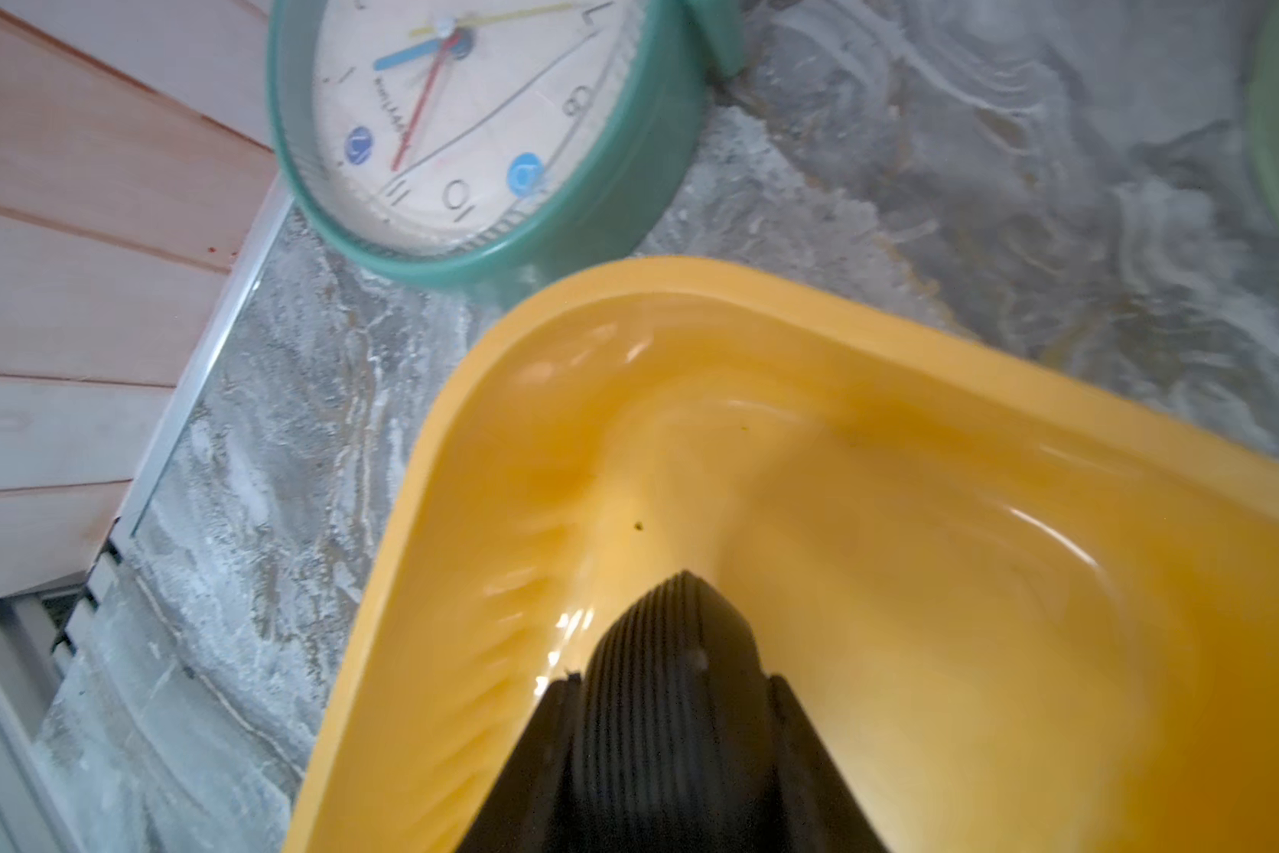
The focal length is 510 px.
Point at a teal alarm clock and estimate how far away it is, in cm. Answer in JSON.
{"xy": [485, 93], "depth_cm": 13.1}
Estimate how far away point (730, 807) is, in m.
0.062
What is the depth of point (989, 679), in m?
0.122
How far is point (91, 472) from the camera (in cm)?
27.3
